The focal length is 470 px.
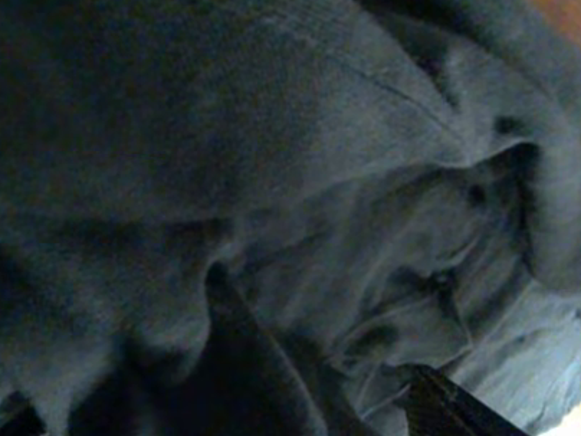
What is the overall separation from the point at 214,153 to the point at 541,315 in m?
0.24

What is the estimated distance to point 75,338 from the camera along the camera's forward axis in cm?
7.0

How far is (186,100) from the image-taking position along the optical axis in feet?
0.23

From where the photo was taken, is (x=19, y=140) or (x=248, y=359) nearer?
(x=19, y=140)

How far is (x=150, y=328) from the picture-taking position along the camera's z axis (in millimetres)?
77

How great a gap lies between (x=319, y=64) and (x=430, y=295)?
0.09 meters

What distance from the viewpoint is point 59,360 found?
0.225 feet

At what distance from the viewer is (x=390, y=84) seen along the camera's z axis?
3.41 inches

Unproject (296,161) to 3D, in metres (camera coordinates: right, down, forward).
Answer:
(0.001, -0.010, 0.081)

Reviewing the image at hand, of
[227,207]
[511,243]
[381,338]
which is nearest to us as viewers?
[227,207]

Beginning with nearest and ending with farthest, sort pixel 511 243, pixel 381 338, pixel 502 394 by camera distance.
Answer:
pixel 381 338, pixel 511 243, pixel 502 394

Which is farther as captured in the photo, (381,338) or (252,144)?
(381,338)

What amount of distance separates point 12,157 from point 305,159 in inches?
1.78

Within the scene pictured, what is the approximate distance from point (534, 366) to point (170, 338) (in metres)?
0.29

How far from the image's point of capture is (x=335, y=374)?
131mm

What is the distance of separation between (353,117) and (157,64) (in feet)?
0.12

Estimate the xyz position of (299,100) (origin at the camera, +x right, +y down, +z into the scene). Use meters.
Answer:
(0.001, -0.019, 0.078)

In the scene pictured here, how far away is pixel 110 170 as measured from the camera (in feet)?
0.21

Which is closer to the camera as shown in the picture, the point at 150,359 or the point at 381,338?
the point at 150,359

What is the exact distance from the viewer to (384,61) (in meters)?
0.09

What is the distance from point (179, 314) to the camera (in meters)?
0.08

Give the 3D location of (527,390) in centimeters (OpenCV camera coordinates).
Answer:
(15.8, 11.6, 31.9)
